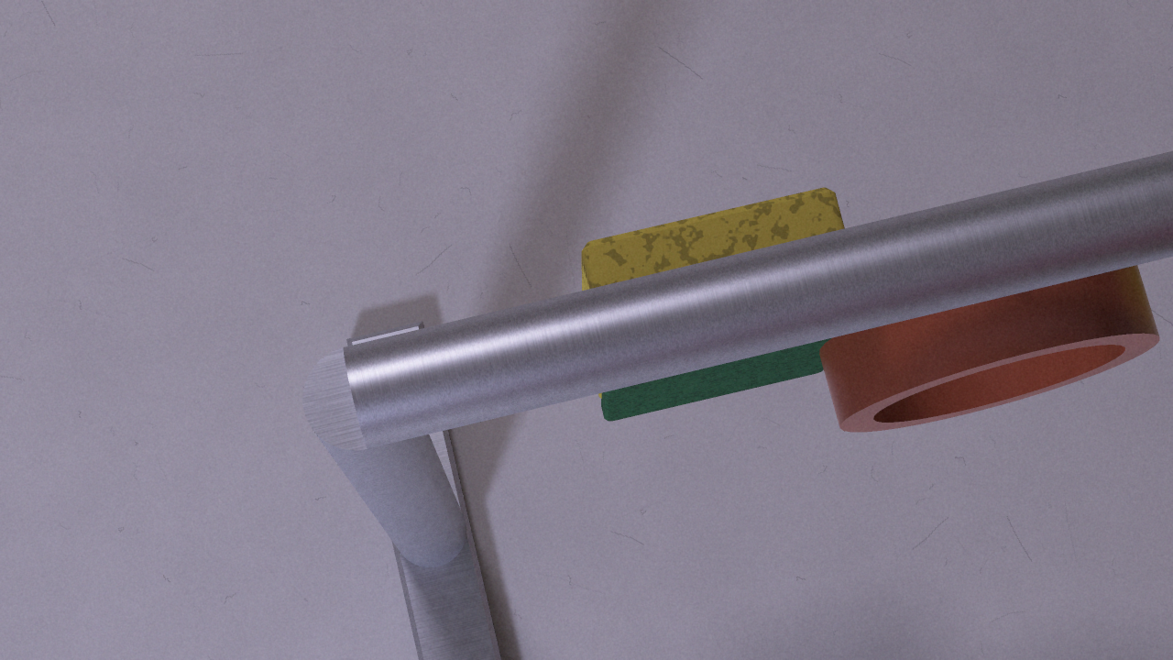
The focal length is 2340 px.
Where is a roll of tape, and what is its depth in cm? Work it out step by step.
Location: (984, 344)
Edge pixels: (830, 392), (1152, 315)
Size in pixels = √((1152 - 830)² + (392 - 315)²) = 331 px
Physical size ≈ 9.4 cm
Depth = focal length × physical size / size in pixels = 2340 × 9.4 / 331 = 66.5 cm
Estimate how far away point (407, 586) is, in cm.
87.6
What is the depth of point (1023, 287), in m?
0.604
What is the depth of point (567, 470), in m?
0.897
